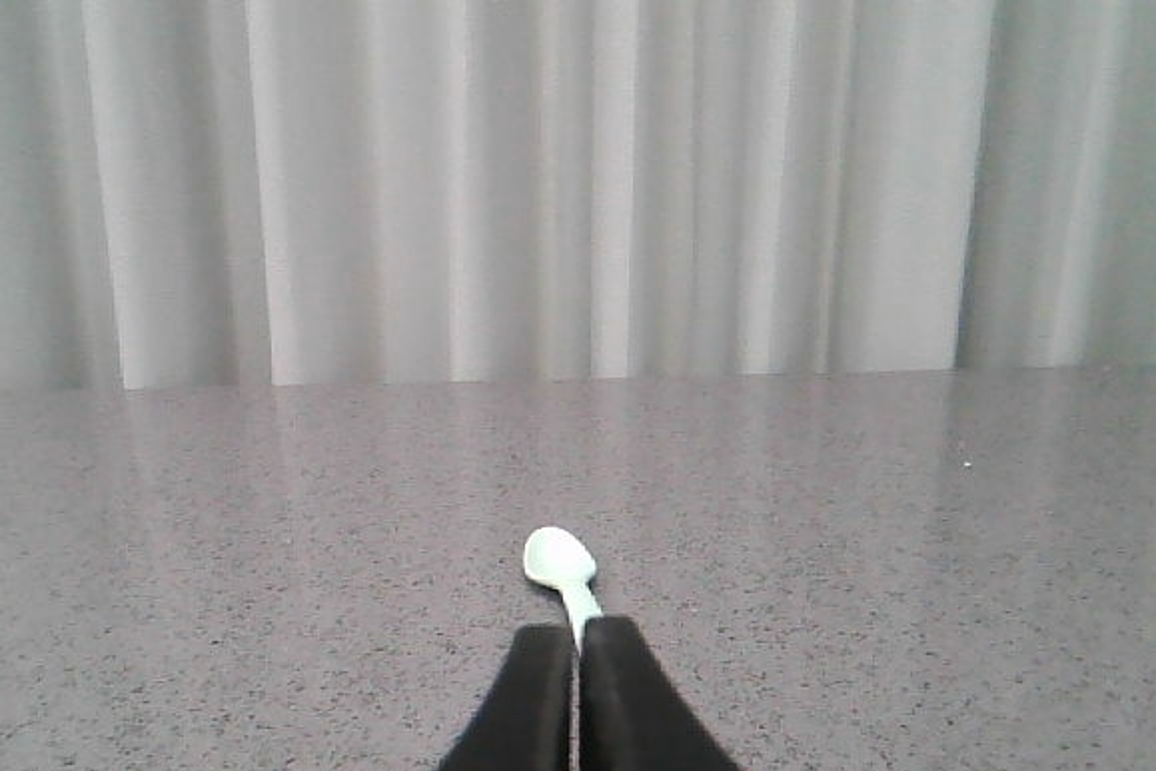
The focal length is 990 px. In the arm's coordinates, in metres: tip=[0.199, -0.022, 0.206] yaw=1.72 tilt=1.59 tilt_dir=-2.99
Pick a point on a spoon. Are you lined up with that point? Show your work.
Spoon: at (558, 560)
Where the gripper would land if it went straight down: below the image
Gap right in the image ≈ 0.001 m
Gap up in the image ≈ 0.293 m
Image right, in the arm's axes = (cos(yaw), sin(yaw)) = (cos(1.72), sin(1.72)) = (-0.149, 0.989)
Image up, in the arm's axes = (-sin(yaw), cos(yaw)) = (-0.989, -0.149)
Move = gap right · image right + gap up · image up = 0.001 · (-0.149, 0.989) + 0.293 · (-0.989, -0.149) = (-0.290, -0.043) m
Target = tip + move = (0.199, -0.022) + (-0.290, -0.043) = (-0.091, -0.065) m
Length of the move = √((-0.290)² + (-0.043)²) = 0.293 m
Lined up (within 0.02 m)? 0.293 ≥ 0.02, so no
